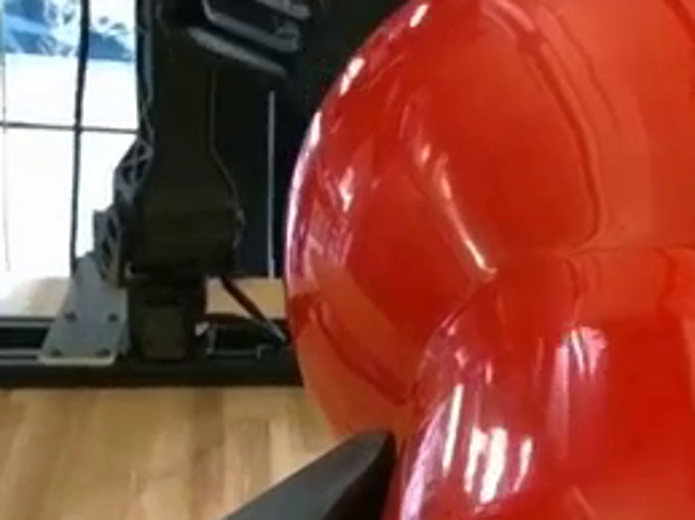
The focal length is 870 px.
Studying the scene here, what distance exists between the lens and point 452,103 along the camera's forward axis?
109 mm

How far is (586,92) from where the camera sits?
103 millimetres

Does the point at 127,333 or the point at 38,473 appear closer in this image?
the point at 38,473

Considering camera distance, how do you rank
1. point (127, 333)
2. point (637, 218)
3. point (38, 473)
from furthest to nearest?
point (127, 333) > point (38, 473) > point (637, 218)

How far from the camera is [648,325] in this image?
0.268 ft

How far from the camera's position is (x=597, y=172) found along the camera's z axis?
0.099m

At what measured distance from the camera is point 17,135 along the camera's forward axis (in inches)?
128.13

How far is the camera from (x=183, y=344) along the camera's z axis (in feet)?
2.247

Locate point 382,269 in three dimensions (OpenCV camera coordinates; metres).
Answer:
(0.005, 0.001, 0.111)

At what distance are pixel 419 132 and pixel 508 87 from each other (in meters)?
0.012

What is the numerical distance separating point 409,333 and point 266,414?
0.560 metres

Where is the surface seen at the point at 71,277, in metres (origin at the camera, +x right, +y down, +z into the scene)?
(-0.220, 0.016, 0.773)

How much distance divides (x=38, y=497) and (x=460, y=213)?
0.524 metres

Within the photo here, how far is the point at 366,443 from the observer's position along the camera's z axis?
10.0 centimetres

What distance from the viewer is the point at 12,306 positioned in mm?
766

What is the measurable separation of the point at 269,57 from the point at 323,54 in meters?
0.015

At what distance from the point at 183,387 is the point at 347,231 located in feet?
1.933

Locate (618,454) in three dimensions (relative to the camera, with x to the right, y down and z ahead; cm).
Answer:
(2.2, 1.6, 6.7)

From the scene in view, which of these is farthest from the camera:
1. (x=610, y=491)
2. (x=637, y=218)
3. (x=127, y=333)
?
(x=127, y=333)

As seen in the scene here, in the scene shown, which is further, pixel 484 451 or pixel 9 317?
pixel 9 317

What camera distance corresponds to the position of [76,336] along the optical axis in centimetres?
69.9

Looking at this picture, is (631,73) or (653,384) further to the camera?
(631,73)

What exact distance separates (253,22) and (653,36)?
13.0 centimetres
